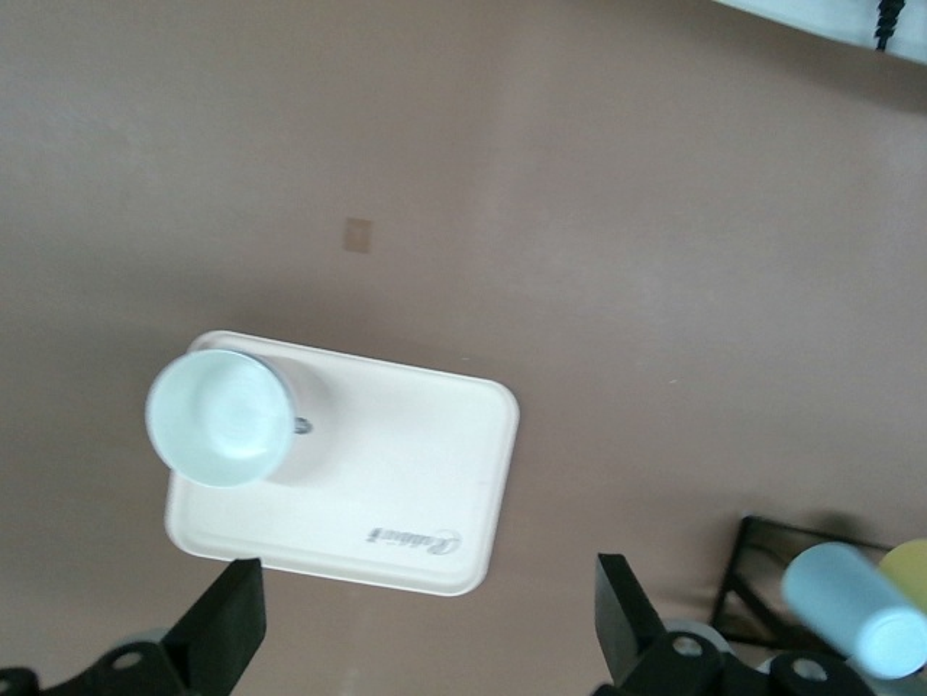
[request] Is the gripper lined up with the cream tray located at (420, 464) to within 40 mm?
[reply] Nope
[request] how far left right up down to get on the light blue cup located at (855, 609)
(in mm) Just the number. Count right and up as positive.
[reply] +305, -154
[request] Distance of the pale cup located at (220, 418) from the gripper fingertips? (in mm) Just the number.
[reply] 404
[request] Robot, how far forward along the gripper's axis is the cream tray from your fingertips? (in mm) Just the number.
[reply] 368
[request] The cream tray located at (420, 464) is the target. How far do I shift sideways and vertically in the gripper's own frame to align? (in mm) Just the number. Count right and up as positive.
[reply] -36, -76
